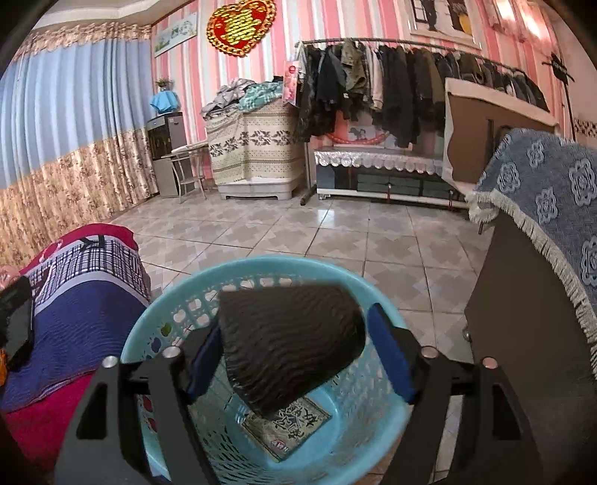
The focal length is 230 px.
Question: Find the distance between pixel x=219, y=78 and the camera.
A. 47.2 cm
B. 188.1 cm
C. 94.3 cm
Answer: B.

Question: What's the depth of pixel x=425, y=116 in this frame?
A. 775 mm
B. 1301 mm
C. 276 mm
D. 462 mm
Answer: B.

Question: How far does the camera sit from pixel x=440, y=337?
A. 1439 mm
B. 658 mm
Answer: B.

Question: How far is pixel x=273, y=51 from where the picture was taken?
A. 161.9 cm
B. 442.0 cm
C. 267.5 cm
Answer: A.

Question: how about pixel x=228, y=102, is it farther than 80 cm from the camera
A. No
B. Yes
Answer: B.

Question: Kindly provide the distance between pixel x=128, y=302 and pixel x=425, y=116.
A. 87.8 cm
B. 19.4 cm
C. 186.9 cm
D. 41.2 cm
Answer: C.

